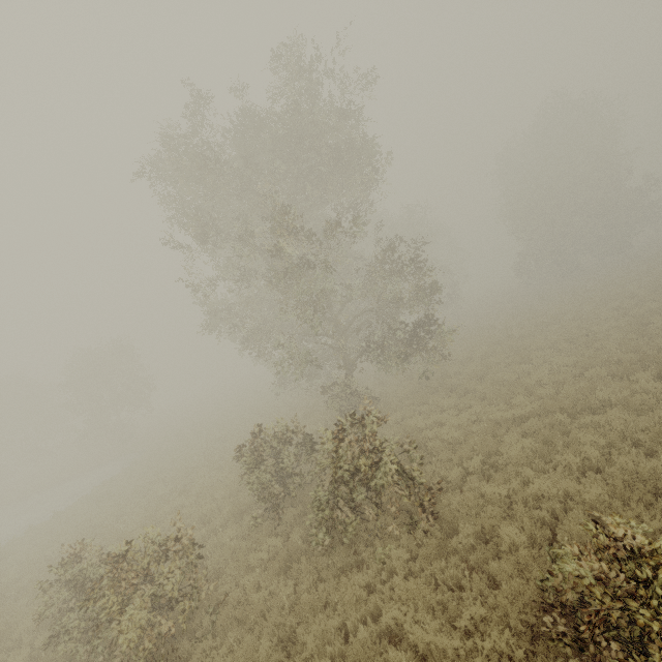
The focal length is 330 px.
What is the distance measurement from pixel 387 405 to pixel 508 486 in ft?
31.0

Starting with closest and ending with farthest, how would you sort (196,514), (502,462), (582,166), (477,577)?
1. (477,577)
2. (502,462)
3. (196,514)
4. (582,166)

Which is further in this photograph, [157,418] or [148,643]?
[157,418]

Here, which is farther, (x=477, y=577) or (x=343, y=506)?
(x=343, y=506)

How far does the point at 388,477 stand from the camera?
7242 mm

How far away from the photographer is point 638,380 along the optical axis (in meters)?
10.5

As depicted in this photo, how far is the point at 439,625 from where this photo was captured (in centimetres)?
538

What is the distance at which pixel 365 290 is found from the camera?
17062 millimetres

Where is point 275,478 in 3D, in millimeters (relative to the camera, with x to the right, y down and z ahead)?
(-1715, 4568, 10258)

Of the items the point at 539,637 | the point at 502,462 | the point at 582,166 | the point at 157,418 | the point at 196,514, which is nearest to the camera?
the point at 539,637

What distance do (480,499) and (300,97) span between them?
16515mm

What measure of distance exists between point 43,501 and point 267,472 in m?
28.3

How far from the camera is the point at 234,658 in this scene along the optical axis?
615cm

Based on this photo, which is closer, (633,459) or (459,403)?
(633,459)

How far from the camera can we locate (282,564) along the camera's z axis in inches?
319

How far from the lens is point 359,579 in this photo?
22.4ft

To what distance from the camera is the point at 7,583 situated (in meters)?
13.1

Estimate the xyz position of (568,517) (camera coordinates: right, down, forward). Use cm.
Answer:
(468, 368, 652)

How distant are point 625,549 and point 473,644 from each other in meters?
2.97

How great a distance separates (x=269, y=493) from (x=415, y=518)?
14.4 ft

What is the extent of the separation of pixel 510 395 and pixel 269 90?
52.1 feet
